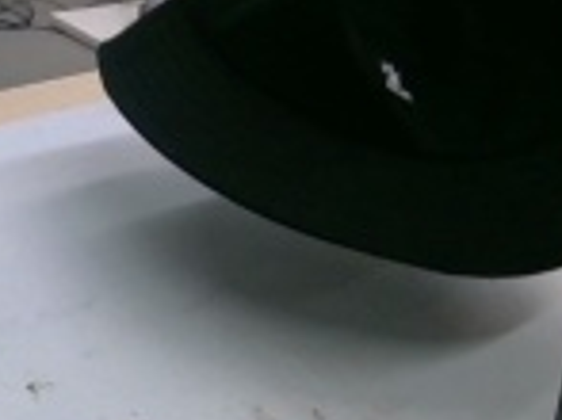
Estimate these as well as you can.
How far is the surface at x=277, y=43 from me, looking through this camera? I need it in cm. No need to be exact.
48 cm or so.
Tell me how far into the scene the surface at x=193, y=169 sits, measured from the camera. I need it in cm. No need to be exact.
Somewhere near 45 cm.
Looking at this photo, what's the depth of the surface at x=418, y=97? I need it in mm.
Looks like 478 mm.
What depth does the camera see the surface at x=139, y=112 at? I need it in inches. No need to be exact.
Looks like 19 in.
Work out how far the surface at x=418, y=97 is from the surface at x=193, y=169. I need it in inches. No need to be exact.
Around 5 in.
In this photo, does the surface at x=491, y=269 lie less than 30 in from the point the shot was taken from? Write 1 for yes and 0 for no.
1
